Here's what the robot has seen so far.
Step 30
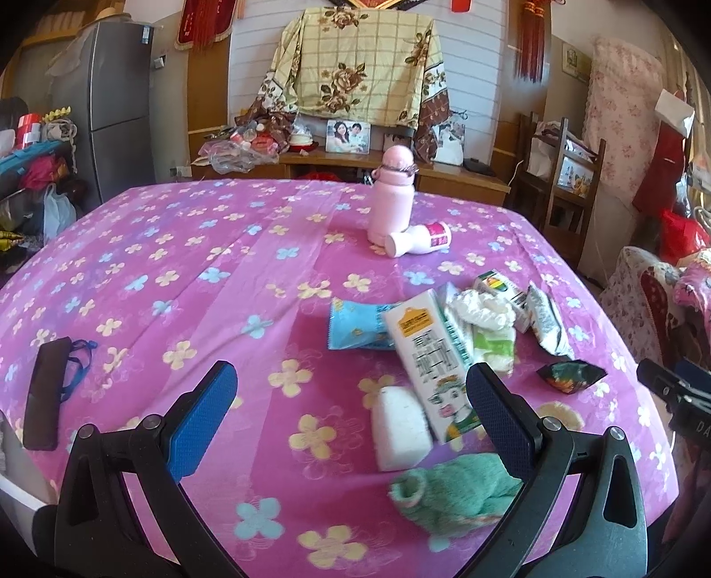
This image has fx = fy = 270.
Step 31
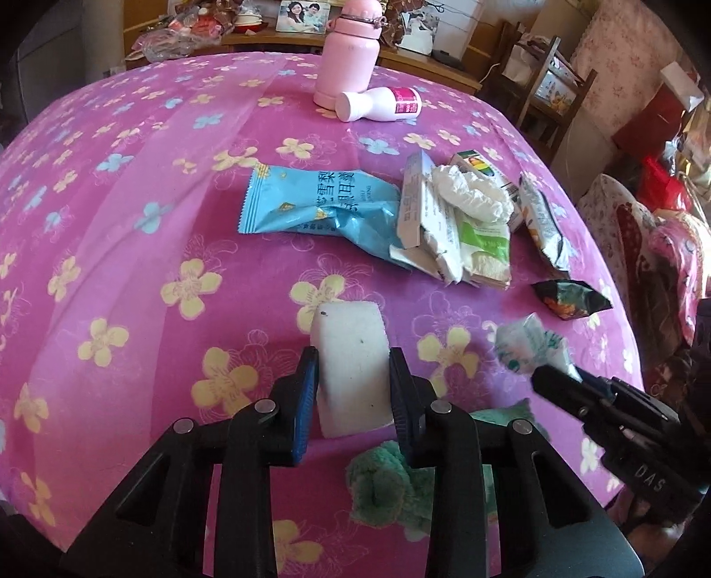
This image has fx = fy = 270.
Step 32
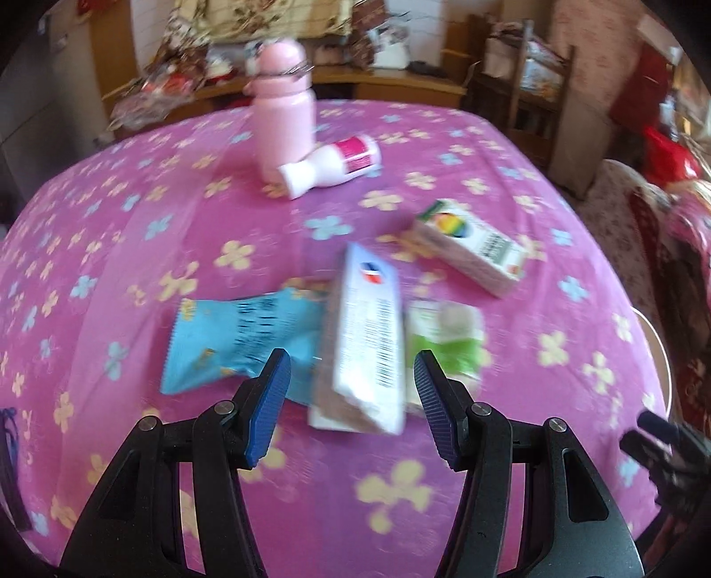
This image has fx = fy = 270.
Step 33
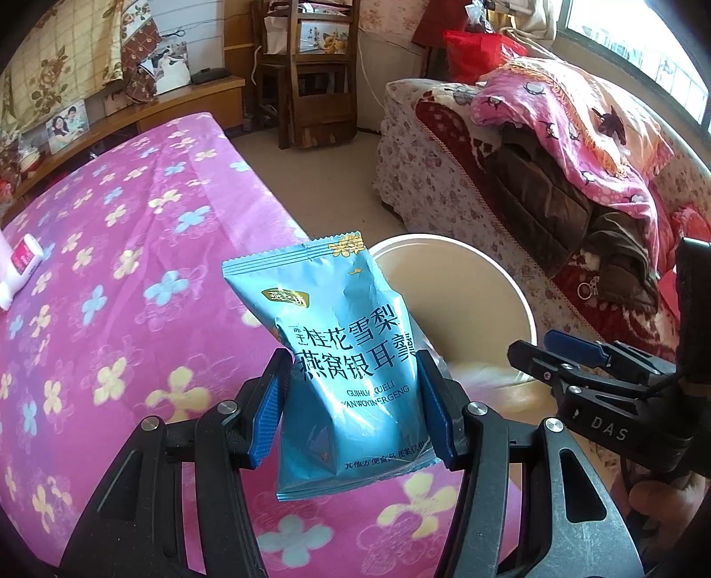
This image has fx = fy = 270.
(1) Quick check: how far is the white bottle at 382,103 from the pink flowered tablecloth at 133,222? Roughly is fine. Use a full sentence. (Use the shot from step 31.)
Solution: The real-world distance between the white bottle at 382,103 and the pink flowered tablecloth at 133,222 is approximately 29 centimeters.
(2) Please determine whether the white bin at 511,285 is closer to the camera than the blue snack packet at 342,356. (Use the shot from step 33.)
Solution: nope
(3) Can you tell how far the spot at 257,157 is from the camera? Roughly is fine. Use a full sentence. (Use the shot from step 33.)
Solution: The z-distance from the camera to the spot at 257,157 is 120 centimeters.
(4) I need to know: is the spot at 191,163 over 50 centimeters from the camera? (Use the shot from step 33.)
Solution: nope
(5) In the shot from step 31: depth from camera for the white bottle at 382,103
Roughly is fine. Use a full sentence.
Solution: Measured from the camera, the white bottle at 382,103 is 28 centimeters away.
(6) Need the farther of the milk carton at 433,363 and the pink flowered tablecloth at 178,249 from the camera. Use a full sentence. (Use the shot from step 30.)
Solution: Comparing the milk carton at 433,363 with the pink flowered tablecloth at 178,249, the object at greater depth is the pink flowered tablecloth.
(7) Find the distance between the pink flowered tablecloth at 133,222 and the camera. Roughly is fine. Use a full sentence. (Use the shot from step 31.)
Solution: The depth of the pink flowered tablecloth at 133,222 is 16 centimeters.
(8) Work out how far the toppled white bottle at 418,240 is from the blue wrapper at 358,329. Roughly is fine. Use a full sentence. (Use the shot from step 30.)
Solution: In the real scene, the toppled white bottle at 418,240 and the blue wrapper at 358,329 are separated by 22 centimeters, point to point.
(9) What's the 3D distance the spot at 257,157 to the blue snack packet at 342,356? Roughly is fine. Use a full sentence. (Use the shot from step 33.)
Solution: The distance from the spot at 257,157 to the blue snack packet at 342,356 is 137 centimeters.
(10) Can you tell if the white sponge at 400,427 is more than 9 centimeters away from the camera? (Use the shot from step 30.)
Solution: yep
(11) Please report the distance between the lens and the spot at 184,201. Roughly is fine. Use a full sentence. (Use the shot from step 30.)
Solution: The spot at 184,201 lies at roughly 62 centimeters from the camera.
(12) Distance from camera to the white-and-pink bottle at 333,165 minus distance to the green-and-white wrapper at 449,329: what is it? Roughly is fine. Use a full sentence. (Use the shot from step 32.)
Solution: Taking the green-and-white wrapper at 449,329 as the reference, the white-and-pink bottle at 333,165 is farther away by 9 centimeters.
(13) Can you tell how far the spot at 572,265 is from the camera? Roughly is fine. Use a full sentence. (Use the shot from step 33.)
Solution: The camera's distance to the spot at 572,265 comes out to 42 centimeters.
